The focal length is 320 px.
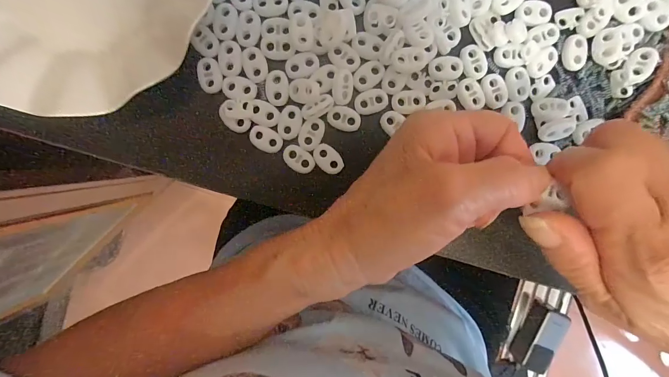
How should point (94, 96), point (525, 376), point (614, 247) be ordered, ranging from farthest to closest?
point (525, 376) > point (94, 96) > point (614, 247)

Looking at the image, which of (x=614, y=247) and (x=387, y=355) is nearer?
(x=614, y=247)

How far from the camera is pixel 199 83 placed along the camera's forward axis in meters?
0.210

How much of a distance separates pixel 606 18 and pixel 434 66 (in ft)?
0.375

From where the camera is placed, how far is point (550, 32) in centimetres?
21.1

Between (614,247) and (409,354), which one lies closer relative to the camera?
(614,247)

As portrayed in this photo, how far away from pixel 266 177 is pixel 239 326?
9.3cm

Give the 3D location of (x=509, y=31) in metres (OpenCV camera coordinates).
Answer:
(0.111, -0.099, 0.205)

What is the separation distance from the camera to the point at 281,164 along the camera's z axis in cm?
21.7

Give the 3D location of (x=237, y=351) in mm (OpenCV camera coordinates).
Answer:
(-56, 94, 185)

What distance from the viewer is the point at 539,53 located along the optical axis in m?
0.210

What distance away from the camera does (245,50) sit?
0.210 m

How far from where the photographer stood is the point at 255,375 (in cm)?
16.0

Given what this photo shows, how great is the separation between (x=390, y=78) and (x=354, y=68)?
2.5cm

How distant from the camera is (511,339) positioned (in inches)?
27.02

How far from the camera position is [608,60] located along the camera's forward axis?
0.685 ft

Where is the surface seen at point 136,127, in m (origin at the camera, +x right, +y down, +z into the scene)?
(-0.125, -0.038, 0.203)

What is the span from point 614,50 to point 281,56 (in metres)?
0.213

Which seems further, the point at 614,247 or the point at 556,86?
the point at 556,86

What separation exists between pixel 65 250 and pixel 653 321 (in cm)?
98.1

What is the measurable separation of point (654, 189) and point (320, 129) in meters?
0.167

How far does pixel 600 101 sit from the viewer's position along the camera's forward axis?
21.8 cm

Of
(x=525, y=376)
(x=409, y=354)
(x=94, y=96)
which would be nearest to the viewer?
(x=94, y=96)
